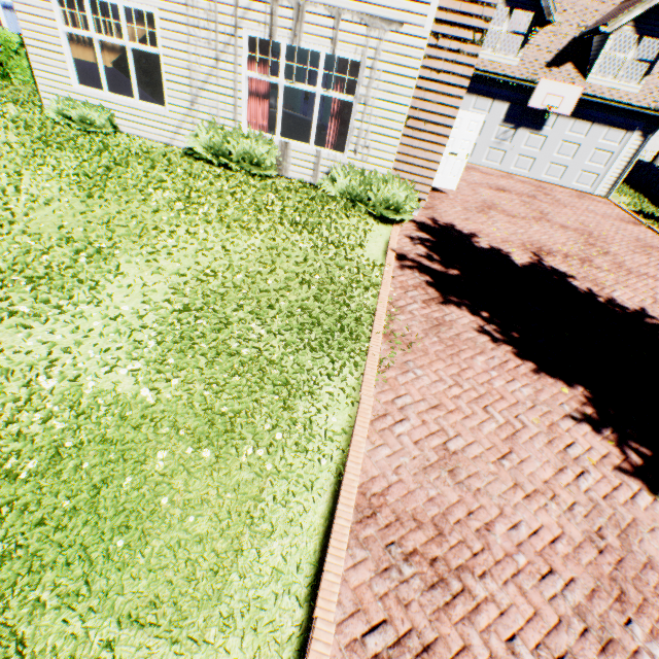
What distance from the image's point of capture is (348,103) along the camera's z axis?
8.02 meters

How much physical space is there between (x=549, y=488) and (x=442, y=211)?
8254 mm

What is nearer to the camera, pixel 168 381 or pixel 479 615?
pixel 479 615

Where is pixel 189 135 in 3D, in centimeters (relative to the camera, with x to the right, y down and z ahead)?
(-366, -509, 865)

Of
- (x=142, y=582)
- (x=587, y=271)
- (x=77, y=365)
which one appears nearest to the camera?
(x=142, y=582)

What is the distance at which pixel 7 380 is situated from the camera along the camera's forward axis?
406cm

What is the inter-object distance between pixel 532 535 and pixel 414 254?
5.77 m

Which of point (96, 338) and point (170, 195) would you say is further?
point (170, 195)

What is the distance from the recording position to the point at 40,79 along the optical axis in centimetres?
921

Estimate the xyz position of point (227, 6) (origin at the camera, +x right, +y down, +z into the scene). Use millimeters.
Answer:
(-2258, -7114, 7262)

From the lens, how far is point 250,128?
8375 millimetres

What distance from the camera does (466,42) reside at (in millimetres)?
7043

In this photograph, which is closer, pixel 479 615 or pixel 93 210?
pixel 479 615

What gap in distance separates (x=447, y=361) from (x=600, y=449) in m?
2.41

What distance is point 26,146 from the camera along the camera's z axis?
7852 millimetres

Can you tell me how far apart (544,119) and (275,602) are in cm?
1952

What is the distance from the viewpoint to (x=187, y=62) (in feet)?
26.5

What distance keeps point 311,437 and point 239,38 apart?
29.1 feet

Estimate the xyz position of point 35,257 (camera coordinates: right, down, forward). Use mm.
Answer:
(-4980, -1212, 5582)

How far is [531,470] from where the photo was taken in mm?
4391

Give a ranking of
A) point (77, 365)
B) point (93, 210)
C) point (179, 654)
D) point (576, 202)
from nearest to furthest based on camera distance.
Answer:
1. point (179, 654)
2. point (77, 365)
3. point (93, 210)
4. point (576, 202)

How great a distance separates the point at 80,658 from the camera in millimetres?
2668

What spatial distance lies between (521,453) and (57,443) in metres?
5.79
